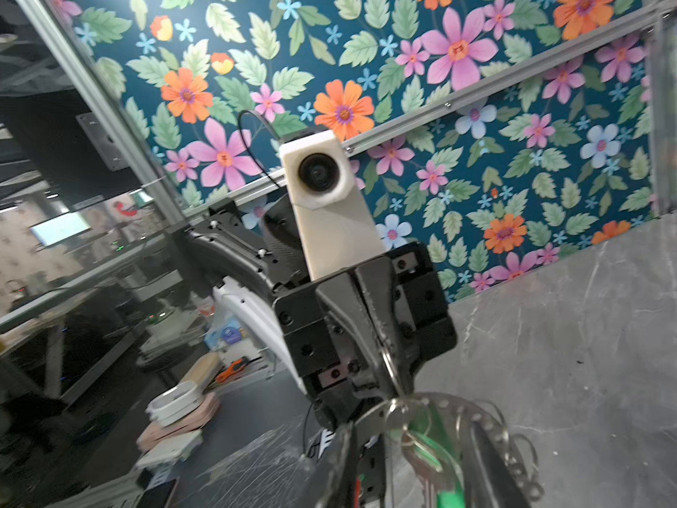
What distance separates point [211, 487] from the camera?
62.6 centimetres
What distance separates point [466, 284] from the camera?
77.1 centimetres
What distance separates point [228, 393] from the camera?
85.1 centimetres
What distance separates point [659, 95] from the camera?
54.3 centimetres
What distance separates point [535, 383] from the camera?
44.4 centimetres
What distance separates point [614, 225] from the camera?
66.9 centimetres
